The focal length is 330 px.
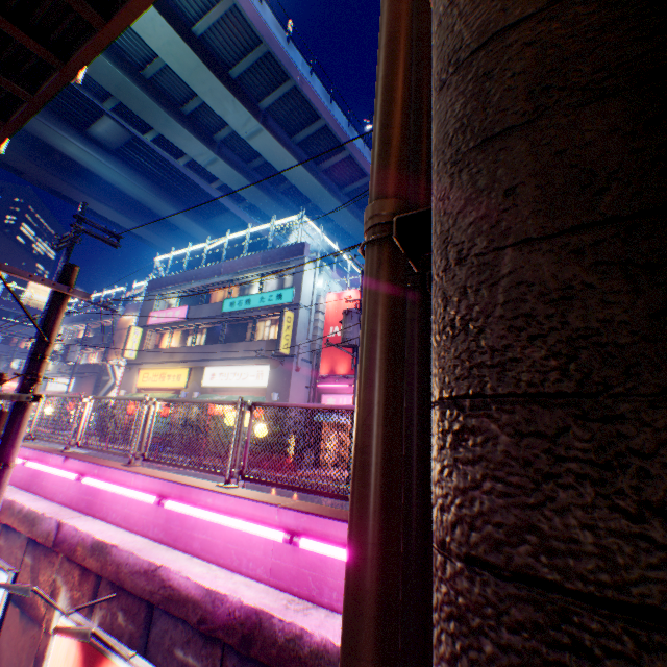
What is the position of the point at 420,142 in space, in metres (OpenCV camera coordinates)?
(0.59, -1.29, 2.26)

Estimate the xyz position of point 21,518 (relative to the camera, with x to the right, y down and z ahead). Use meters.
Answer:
(-5.46, 3.24, 5.84)

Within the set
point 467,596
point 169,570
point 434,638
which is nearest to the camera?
point 467,596

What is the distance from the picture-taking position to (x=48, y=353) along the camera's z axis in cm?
455

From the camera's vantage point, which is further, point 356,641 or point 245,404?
point 245,404

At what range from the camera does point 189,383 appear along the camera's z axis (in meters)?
22.2

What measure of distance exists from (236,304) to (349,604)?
21.5 m

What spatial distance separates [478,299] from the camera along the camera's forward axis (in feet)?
3.07

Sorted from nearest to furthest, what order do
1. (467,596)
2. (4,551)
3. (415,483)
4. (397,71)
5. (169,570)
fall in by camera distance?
(467,596) → (415,483) → (397,71) → (169,570) → (4,551)

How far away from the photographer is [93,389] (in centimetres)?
3322

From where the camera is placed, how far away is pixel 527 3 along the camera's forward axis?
1097mm

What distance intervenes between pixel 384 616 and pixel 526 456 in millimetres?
795

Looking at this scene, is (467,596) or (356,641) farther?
(356,641)

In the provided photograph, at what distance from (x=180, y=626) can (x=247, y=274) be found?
786 inches

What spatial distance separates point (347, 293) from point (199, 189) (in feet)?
86.4

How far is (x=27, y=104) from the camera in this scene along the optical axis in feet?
28.6

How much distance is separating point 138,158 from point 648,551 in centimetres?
4149

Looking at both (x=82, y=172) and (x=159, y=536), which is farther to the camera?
(x=82, y=172)

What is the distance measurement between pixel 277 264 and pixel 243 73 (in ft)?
44.6

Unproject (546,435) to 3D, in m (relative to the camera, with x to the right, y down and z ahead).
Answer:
(0.48, 0.23, 0.74)

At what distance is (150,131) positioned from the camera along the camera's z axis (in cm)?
2762

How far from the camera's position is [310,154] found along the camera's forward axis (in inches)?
1134

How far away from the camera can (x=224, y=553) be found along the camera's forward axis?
13.7 feet
